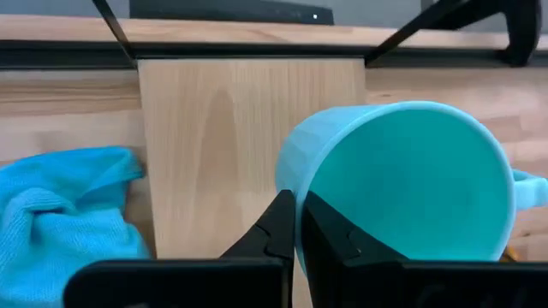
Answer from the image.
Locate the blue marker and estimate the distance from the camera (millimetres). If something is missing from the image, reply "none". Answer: none
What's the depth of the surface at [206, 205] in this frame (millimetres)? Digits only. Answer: 232
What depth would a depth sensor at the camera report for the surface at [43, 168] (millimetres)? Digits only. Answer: 233
